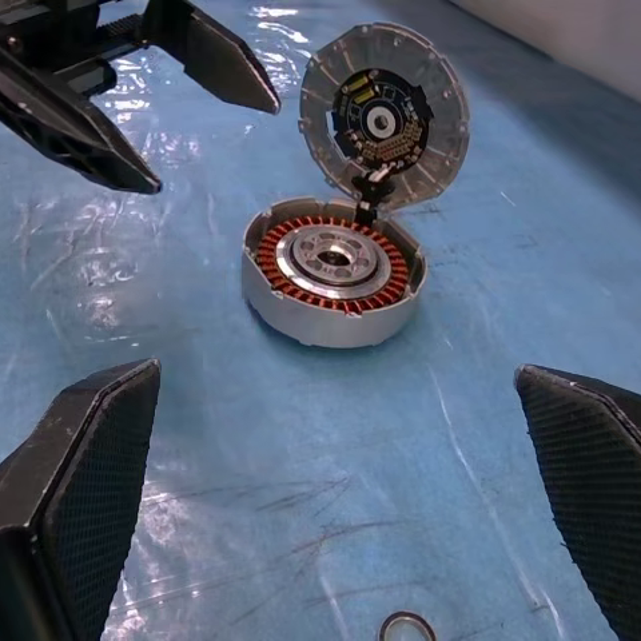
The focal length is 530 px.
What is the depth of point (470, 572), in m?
0.194
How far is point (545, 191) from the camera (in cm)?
40.5
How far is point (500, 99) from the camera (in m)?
0.523
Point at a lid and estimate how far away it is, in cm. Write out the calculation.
Position in the image: (382, 96)
Edges: (344, 35), (425, 197)
Apparent size = sqrt((425 - 344)^2 + (197 - 35)^2) = 181 px
Real size: about 8.7 cm
Distance from the camera = focal length * real size / apparent size = 530 * 8.7 / 181 = 25.5 cm
